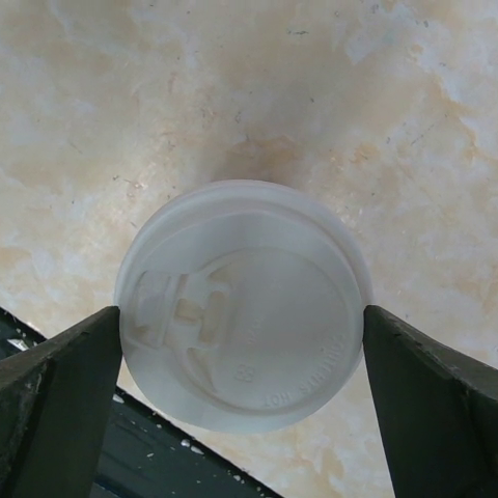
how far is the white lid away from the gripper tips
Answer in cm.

1.1 cm

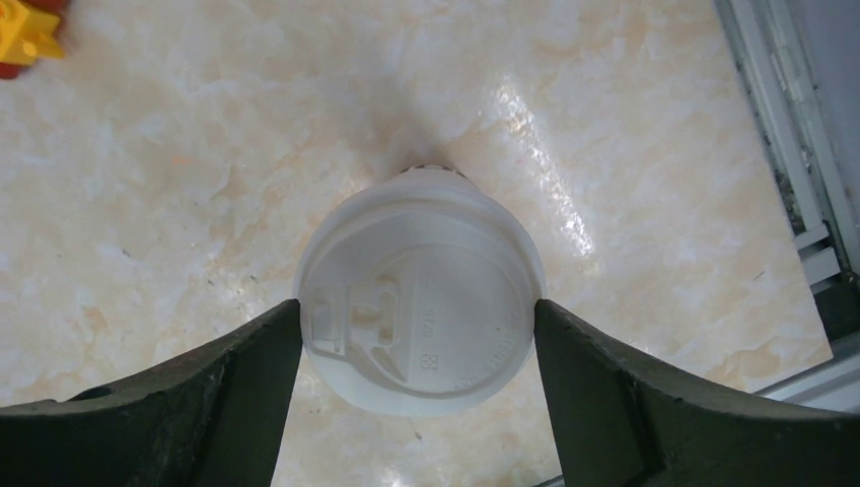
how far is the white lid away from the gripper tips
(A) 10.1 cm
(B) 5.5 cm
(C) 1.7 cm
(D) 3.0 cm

(C)

